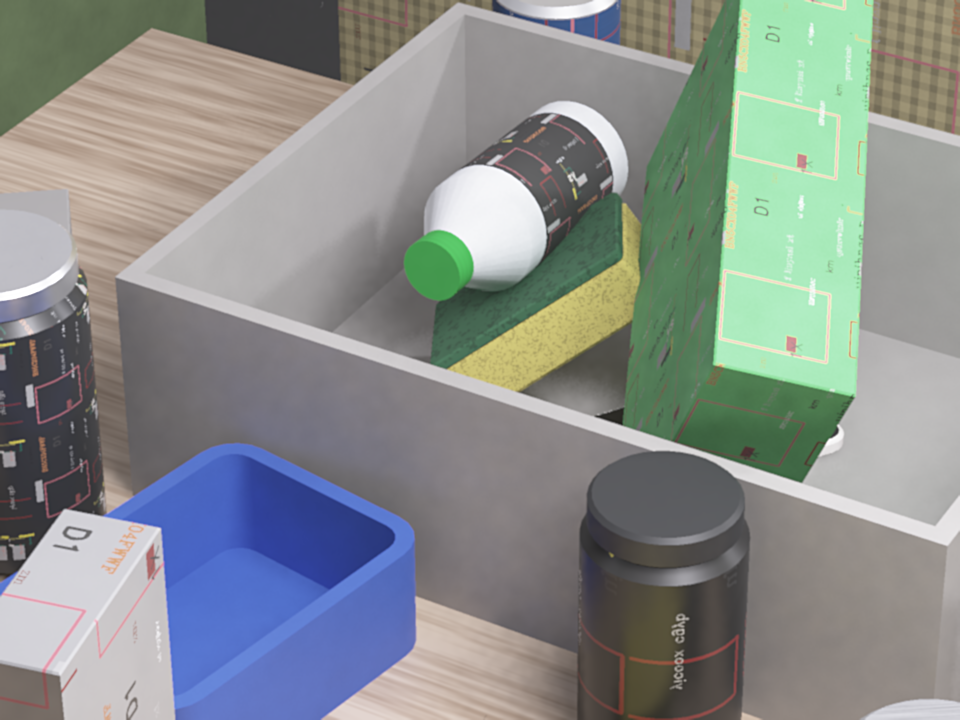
> Tell me how far into the scene the bottle at 516,201 sits, measured from the camera.
A. 3.6 m
B. 2.4 m
C. 1.5 m
D. 5.5 m
C
> Is the sponge at 546,305 less than 3 m from the camera?
A. No
B. Yes
B
> How far back from the lens is the surface at 305,465?
A. 3.5 m
B. 2.3 m
C. 1.5 m
D. 5.5 m
C
> I need to know which of the surface at 660,446 and the surface at 597,73 is farther from the camera.
A. the surface at 660,446
B. the surface at 597,73
B
> In this picture, how far from the camera is the jar at 662,591?
A. 0.8 m
B. 1.3 m
B
> In three-dimensional space, how far apart are the surface at 305,465 and the jar at 662,591?
A. 0.4 m
B. 0.1 m
C. 0.2 m
C
> How far is the surface at 873,233 from where the picture was taken?
A. 1.6 m
B. 3.2 m
C. 0.8 m
A
